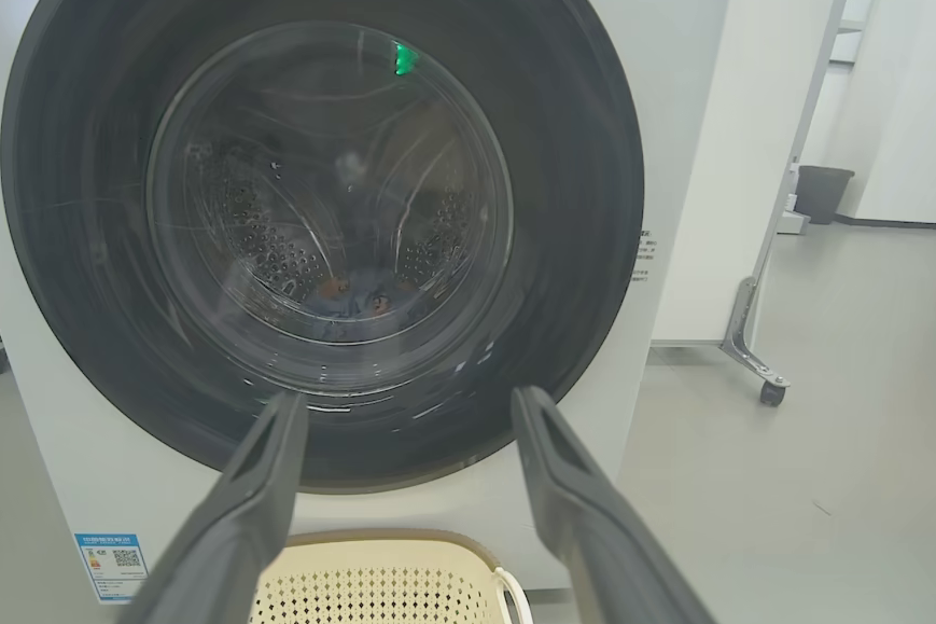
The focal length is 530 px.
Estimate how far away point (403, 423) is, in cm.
44.8
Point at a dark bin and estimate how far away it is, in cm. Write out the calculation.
Pixel: (822, 182)
Opposite edges: (818, 223), (827, 167)
Size in the image = √((827 - 818)² + (223 - 167)²) = 57 px
True size ≈ 25.7 cm
Distance = focal length × true size / size in the image = 530 × 25.7 / 57 = 239.0 cm
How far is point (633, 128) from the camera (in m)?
0.35
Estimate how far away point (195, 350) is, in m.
0.43
